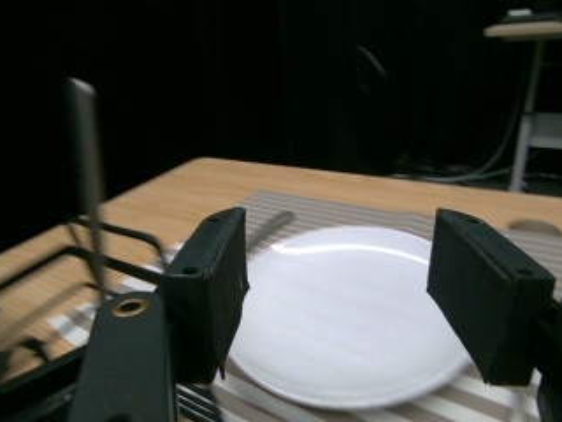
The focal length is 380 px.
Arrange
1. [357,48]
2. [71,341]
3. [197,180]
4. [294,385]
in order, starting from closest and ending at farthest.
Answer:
1. [294,385]
2. [71,341]
3. [197,180]
4. [357,48]

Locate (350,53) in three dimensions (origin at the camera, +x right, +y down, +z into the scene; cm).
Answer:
(26.1, -58.8, 141.0)

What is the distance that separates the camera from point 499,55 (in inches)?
64.53

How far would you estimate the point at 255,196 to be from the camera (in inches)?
21.00

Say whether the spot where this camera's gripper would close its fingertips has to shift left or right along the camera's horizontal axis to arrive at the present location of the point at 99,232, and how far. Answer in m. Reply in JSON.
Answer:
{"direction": "left", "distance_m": 0.093}

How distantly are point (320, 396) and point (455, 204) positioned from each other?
0.984 ft

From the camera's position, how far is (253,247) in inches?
16.39

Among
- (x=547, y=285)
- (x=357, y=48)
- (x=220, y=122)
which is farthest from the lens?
(x=220, y=122)

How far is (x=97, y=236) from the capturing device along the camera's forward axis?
0.166m

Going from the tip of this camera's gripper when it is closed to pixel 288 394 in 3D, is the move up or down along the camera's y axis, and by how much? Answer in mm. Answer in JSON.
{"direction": "down", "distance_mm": 103}

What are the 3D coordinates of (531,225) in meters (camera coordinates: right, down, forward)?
(0.257, 0.015, 0.373)

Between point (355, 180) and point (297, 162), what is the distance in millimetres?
1091

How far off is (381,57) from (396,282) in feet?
5.114

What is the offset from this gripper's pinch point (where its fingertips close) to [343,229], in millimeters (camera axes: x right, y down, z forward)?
(48, 12, 277)

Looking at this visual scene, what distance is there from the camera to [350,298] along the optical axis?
12.34 inches

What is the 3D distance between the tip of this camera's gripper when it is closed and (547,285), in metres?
0.056

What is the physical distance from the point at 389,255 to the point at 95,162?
269mm

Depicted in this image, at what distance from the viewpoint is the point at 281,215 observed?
0.463m

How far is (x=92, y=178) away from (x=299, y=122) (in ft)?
4.719

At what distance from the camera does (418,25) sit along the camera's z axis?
1.809 m

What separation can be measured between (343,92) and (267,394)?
139.2 centimetres

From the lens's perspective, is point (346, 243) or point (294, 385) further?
point (346, 243)

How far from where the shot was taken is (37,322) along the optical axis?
0.357 metres

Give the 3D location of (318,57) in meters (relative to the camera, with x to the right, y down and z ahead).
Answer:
(0.148, -0.595, 1.468)

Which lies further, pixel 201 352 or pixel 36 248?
pixel 36 248

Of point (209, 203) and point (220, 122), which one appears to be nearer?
point (209, 203)

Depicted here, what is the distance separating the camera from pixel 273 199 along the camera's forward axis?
51.8 cm
